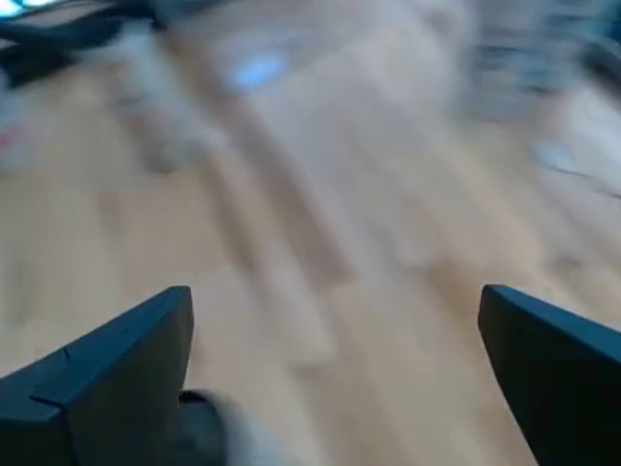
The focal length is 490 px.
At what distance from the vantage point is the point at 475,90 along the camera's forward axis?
455mm

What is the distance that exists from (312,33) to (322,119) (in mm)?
147

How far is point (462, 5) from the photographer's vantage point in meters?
0.583

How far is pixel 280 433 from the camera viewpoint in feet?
1.171

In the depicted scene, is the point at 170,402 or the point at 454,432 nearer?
the point at 170,402

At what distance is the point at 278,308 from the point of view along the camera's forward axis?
408 mm

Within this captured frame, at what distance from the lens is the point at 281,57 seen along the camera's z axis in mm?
575

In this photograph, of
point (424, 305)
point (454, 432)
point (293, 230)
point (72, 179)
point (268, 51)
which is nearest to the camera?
point (454, 432)

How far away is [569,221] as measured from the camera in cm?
41.5

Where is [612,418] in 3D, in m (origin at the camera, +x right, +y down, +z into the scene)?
(0.042, 0.026, 0.070)

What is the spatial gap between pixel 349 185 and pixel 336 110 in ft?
0.333

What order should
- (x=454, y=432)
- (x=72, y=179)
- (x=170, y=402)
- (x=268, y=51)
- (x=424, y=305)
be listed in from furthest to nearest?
(x=268, y=51)
(x=72, y=179)
(x=424, y=305)
(x=454, y=432)
(x=170, y=402)

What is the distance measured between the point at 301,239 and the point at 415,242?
10.0 centimetres

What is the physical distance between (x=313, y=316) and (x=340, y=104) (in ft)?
0.792

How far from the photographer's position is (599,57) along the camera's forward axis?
489 millimetres

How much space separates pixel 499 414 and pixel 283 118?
347mm

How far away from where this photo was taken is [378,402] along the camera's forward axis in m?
0.360

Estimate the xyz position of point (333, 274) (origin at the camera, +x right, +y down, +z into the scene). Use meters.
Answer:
(0.019, 0.035, 0.418)

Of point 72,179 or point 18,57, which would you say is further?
point 18,57

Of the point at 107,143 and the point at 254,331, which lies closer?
the point at 254,331

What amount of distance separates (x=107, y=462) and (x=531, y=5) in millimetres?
415

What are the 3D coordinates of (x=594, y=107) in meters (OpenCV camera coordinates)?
(0.275, -0.122, 0.474)

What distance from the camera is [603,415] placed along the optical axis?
72mm
